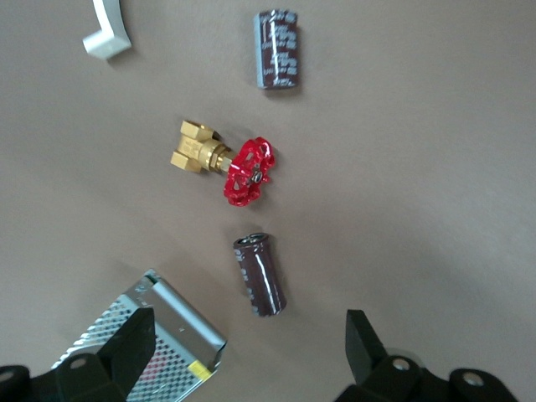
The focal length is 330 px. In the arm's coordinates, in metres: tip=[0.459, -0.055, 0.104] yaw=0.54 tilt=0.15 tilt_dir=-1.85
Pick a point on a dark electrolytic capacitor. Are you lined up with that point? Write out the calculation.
Dark electrolytic capacitor: pixel (252, 249)
Where the gripper would land: (270, 261)
Error right in the image ≈ -0.013 m
Error up in the image ≈ 0.011 m
Image right, in the arm's axes = (cos(yaw), sin(yaw)) = (cos(0.54), sin(0.54)) = (0.858, 0.514)
Image up, in the arm's axes = (-sin(yaw), cos(yaw)) = (-0.514, 0.858)
Move = error right × image right + error up × image up = -0.013 × (0.858, 0.514) + 0.011 × (-0.514, 0.858) = (-0.017, 0.003) m
Target = tip + move = (0.459, -0.055) + (-0.017, 0.003) = (0.442, -0.052) m
Distance to move = √((-0.017)² + 0.003²) = 0.017 m
Lined up (within 0.02 m)? 0.017 < 0.02, so yes
